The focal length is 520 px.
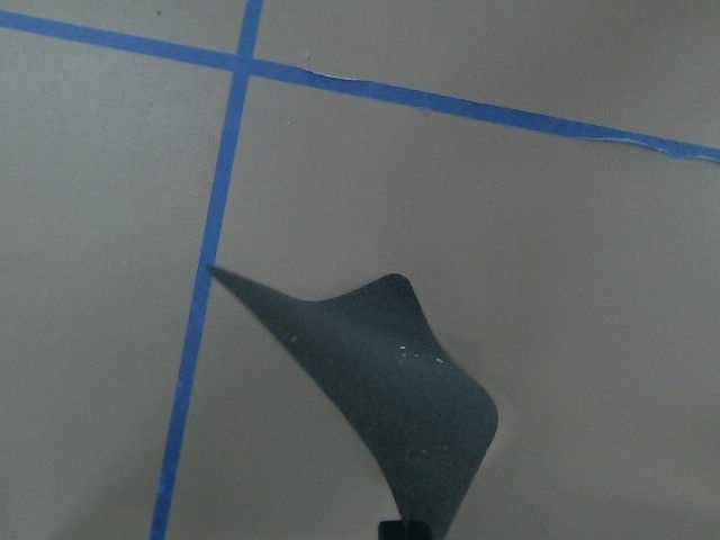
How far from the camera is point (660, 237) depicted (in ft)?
0.980

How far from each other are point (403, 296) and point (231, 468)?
15.4cm

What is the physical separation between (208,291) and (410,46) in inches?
7.47

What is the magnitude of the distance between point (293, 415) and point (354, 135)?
175mm

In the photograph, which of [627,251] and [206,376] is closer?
[627,251]

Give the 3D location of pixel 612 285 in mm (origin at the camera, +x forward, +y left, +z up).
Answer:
(302, -147, -10)

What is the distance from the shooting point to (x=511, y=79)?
0.300m

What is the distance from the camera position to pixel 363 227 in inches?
12.24

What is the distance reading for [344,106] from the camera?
0.307 meters

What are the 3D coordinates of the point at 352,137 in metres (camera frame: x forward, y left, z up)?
(0.308, 0.004, 0.077)

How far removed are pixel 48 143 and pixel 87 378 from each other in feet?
0.491

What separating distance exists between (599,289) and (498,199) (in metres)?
0.079

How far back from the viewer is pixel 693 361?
0.302 meters

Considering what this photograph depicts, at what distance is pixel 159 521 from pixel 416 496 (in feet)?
0.777

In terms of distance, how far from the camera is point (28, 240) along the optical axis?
12.86 inches

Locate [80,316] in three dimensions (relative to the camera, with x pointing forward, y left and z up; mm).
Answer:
(327, 177, -31)

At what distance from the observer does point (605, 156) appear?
0.298 metres

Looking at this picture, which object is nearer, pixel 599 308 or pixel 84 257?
pixel 599 308

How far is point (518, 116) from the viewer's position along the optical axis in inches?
11.82

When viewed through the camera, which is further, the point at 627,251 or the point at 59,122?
the point at 59,122

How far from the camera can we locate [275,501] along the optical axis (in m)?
0.325
